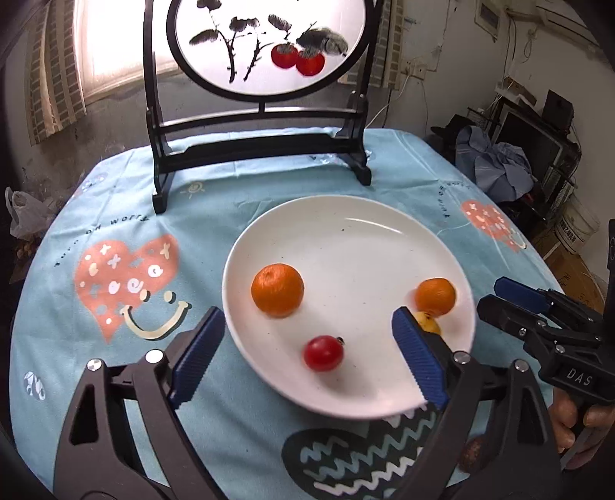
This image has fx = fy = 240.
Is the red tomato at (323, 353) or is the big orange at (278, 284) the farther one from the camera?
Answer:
The big orange
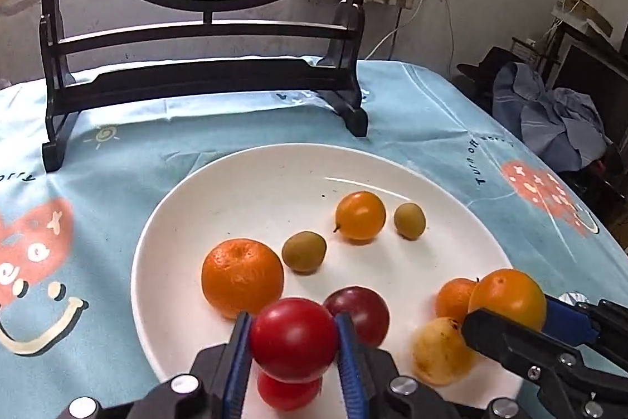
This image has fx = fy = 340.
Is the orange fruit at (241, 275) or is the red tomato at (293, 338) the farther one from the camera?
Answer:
The orange fruit
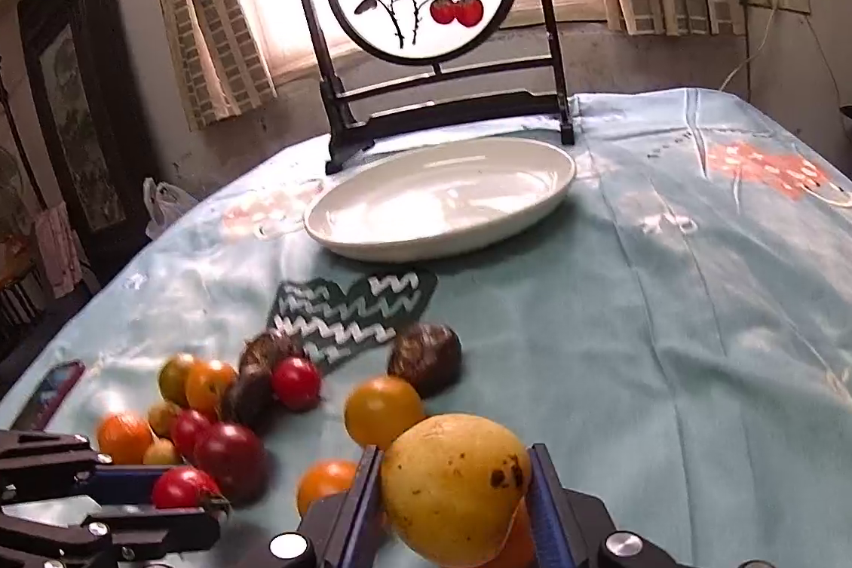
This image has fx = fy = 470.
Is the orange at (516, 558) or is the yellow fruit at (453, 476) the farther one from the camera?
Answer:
The orange
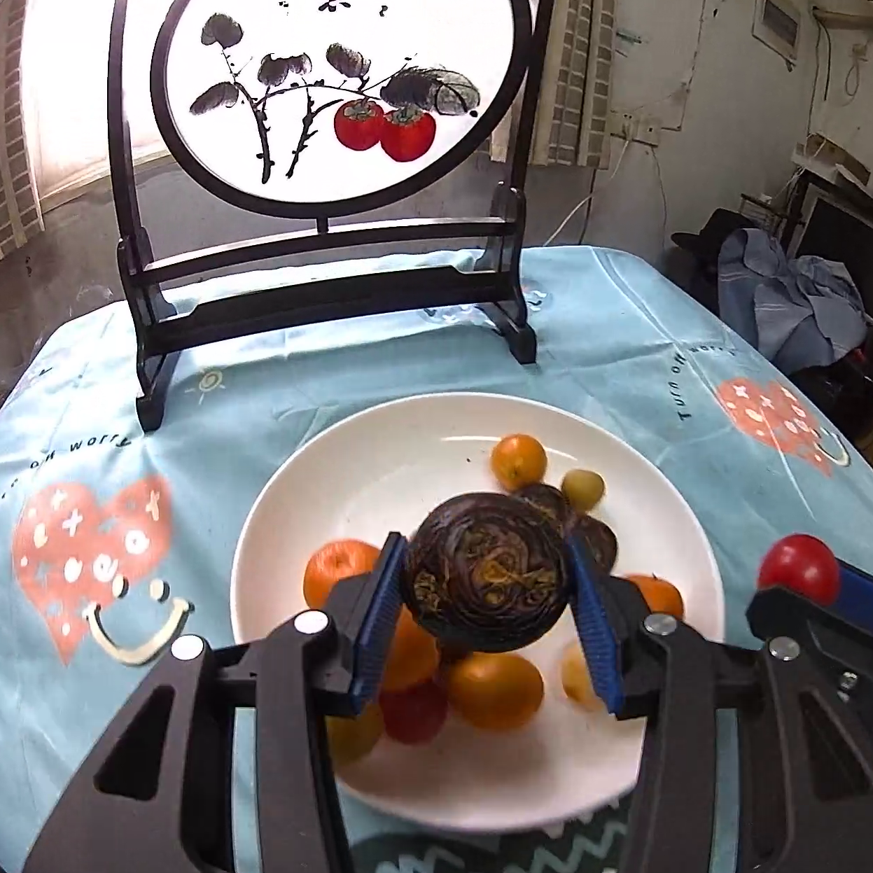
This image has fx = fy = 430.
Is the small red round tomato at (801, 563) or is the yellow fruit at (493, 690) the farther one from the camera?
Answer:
The yellow fruit
